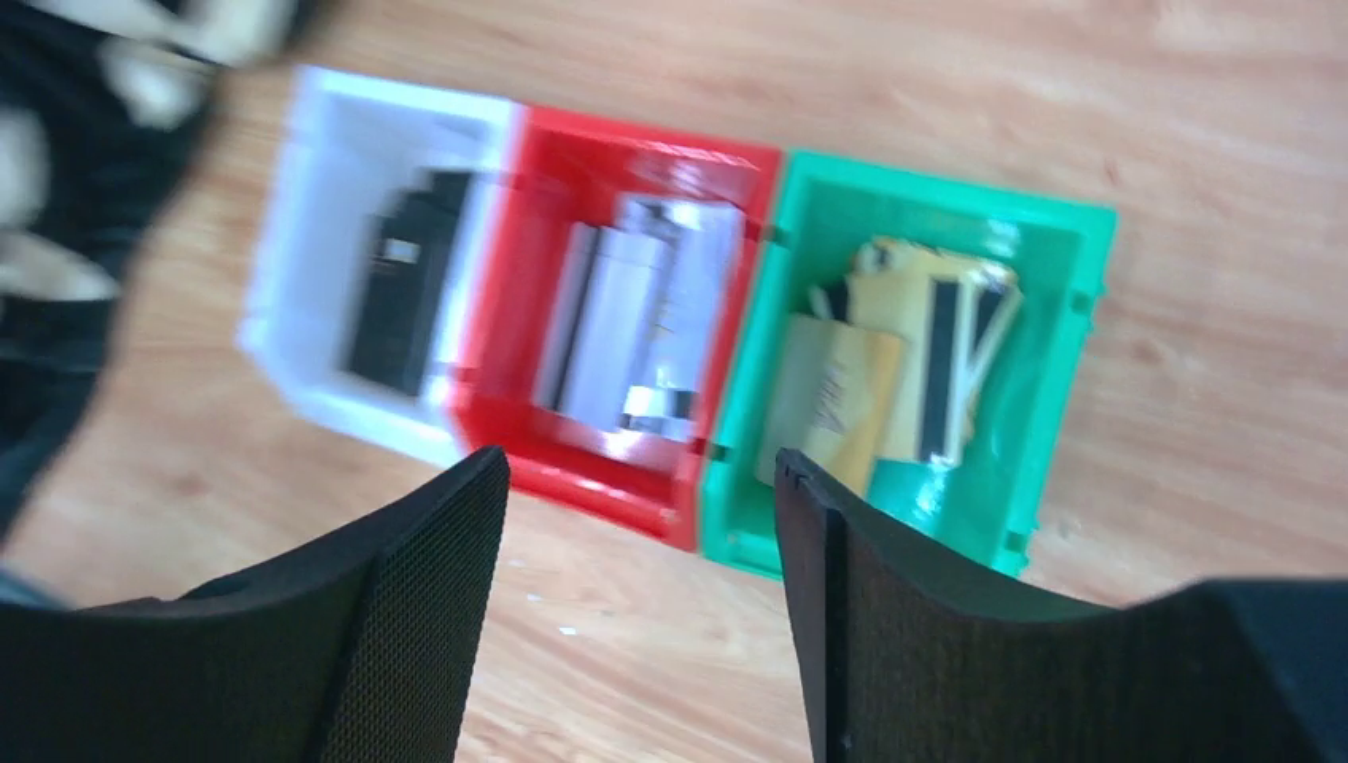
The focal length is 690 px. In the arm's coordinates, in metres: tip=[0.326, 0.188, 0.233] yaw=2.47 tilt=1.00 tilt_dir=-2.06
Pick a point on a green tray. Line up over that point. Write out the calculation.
Green tray: at (849, 199)
Where the gripper would land: (743, 461)
Gap right in the image ≈ 0.044 m
Gap up in the image ≈ 0.107 m
Image right, in the arm's axes = (cos(yaw), sin(yaw)) = (cos(2.47), sin(2.47)) = (-0.783, 0.622)
Image up, in the arm's axes = (-sin(yaw), cos(yaw)) = (-0.622, -0.783)
Move = gap right × image right + gap up × image up = 0.044 × (-0.783, 0.622) + 0.107 × (-0.622, -0.783) = (-0.101, -0.056) m
Goal = tip + move = (0.326, 0.188) + (-0.101, -0.056) = (0.225, 0.132) m
Distance to move = √((-0.101)² + (-0.056)²) = 0.115 m
Already lined up (within 0.02 m)? 0.115 ≥ 0.02, so no
